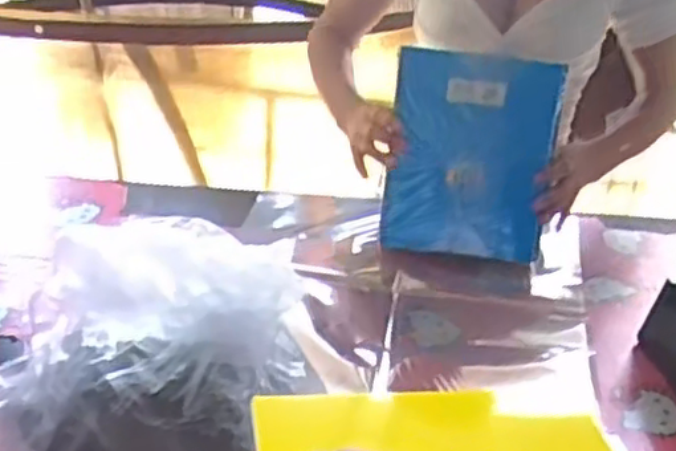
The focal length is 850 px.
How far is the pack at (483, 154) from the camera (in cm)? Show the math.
Edge pixels: (483, 55), (461, 256)
Real span ~ 26.2 cm
Span in the image = sqrt((483 - 461)**2 + (256 - 55)**2) = 202 px
Distance from the camera = focal length * real span / span in the image = 850 * 26.2 / 202 = 110.2 cm
